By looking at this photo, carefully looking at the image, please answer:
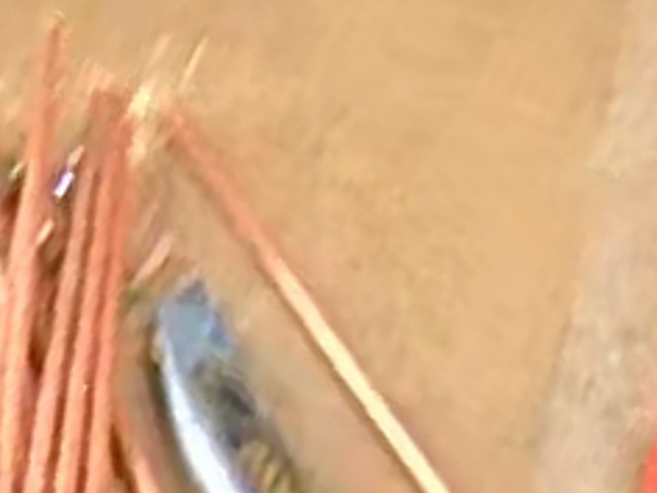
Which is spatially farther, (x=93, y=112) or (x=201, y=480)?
(x=93, y=112)

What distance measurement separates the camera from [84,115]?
32.83 inches

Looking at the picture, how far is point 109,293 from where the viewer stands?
752mm

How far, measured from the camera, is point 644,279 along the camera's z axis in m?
0.784

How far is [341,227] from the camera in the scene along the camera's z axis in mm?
805

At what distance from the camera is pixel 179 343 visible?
2.416 feet

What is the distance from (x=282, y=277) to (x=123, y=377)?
9.1cm

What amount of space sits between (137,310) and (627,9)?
0.305 meters

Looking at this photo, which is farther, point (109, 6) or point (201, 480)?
point (109, 6)

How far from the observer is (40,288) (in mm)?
755

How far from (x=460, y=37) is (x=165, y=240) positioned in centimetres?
19.5

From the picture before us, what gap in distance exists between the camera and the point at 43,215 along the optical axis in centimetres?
79.3

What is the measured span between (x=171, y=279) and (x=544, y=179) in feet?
0.584

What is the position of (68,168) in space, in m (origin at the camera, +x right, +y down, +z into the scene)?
(-0.120, -0.036, 0.824)

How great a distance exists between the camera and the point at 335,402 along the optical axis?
0.745 m

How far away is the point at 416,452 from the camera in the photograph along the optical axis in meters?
0.726

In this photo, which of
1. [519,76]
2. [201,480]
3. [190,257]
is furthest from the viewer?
[519,76]

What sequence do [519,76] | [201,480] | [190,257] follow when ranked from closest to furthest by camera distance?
[201,480]
[190,257]
[519,76]

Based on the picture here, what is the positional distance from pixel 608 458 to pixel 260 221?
186 mm

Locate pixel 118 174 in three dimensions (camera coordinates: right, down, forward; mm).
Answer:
(-96, -33, 815)

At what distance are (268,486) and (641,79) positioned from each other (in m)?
0.296

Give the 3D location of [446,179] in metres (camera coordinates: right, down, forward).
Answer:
(0.053, -0.030, 0.828)
